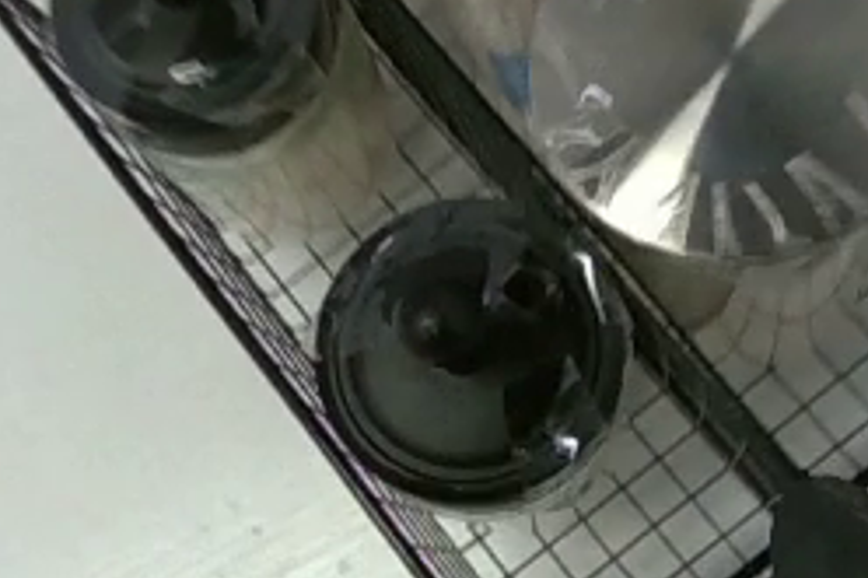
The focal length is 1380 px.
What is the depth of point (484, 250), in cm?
26.9
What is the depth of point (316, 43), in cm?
29.7
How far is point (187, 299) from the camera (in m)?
0.443
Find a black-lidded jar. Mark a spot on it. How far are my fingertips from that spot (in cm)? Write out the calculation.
Where the fingertips would meet: at (352, 499), depth: about 14.9 cm
Black-lidded jar: at (470, 327), depth: about 26.4 cm
Ahead = object depth - fingertip depth = 26.4 - 14.9 = 11.5 cm
Right of the fingertips: about 2.3 cm
Down from the fingertips: about -1.7 cm
Distance = sqrt(ahead^2 + right^2 + down^2) = sqrt(11.5^2 + 2.3^2 + (-1.7)^2) = 11.9 cm
